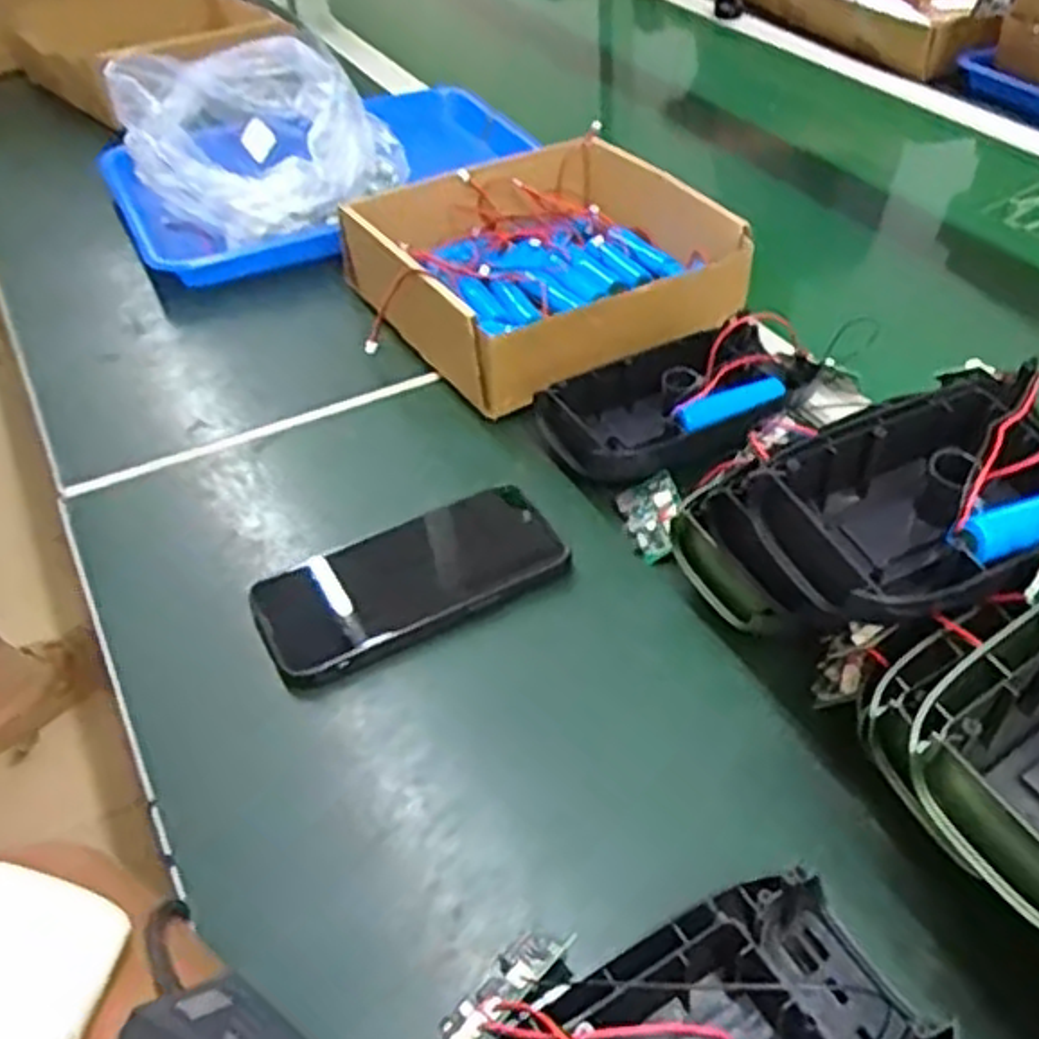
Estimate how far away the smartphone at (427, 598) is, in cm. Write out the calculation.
Edge pixels: (263, 645), (548, 518)
Physical span across the view ≈ 15.6 cm
Apparent span = √((548 − 263)² + (645 − 518)²) = 312 px
Focal length ≈ 1010 px
Depth = focal length × physical span ÷ apparent span = 1010 × 15.6 ÷ 312 = 50.5 cm
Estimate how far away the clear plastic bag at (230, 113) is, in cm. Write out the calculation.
Edge pixels: (123, 142), (399, 142)
Physical span across the view ≈ 22.1 cm
Apparent span = 399 − 123 = 276 px
Depth = focal length × physical span ÷ apparent span = 1010 × 22.1 ÷ 276 = 80.9 cm
